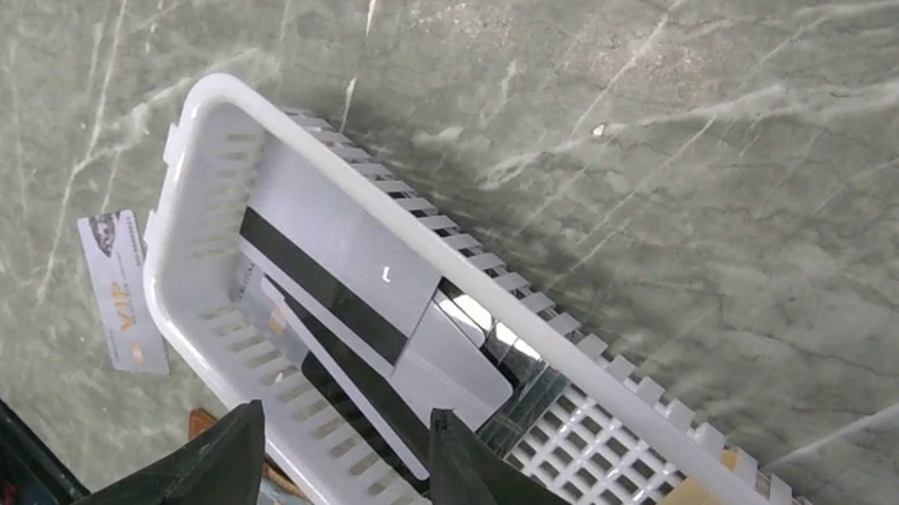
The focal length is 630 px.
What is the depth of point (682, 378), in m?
0.175
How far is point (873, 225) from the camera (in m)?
0.141
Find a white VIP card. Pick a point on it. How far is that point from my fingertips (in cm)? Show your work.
Where the fingertips would meet: at (343, 419), depth ≈ 14.9 cm
White VIP card: at (106, 230), depth ≈ 32.5 cm
Ahead = object depth - fingertip depth = 32.5 - 14.9 = 17.6 cm
Right of the fingertips ≈ -13.0 cm
Down from the fingertips ≈ -7.5 cm
Total distance = sqrt(ahead^2 + right^2 + down^2) = sqrt(17.6^2 + (-13.0)^2 + (-7.5)^2) = 23.1 cm
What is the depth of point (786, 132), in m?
0.146
